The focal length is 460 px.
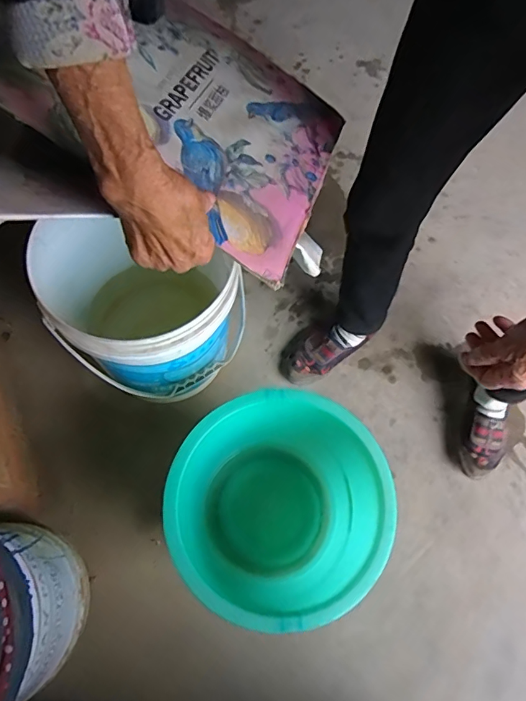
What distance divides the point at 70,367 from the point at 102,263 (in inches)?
9.89

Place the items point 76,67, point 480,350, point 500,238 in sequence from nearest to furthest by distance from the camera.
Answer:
point 76,67 < point 480,350 < point 500,238

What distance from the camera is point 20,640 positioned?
0.485 meters

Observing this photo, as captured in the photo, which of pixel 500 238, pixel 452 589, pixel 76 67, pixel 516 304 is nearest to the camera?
pixel 76 67

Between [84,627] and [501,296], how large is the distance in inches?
41.27

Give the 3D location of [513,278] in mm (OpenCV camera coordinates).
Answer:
(578, -167, 1072)

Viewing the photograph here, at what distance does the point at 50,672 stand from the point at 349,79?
1495 millimetres

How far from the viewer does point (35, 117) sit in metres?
0.412

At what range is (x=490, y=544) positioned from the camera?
0.852 meters

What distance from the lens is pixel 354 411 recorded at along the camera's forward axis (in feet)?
3.079

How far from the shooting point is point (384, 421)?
3.049ft

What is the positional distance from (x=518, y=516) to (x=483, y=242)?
63.3 centimetres

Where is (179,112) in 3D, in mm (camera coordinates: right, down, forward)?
(-91, -263, 511)

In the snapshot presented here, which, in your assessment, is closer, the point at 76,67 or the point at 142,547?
the point at 76,67

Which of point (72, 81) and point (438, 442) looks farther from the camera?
point (438, 442)

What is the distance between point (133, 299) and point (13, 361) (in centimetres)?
26.0

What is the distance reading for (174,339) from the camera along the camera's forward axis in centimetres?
62.9

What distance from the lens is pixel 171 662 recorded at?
745mm

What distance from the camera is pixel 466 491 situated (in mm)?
888

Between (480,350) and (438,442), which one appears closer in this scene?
(480,350)

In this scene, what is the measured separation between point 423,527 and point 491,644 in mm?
207

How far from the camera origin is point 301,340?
38.00 inches

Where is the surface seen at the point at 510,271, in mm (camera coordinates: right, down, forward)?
(579, -185, 1085)
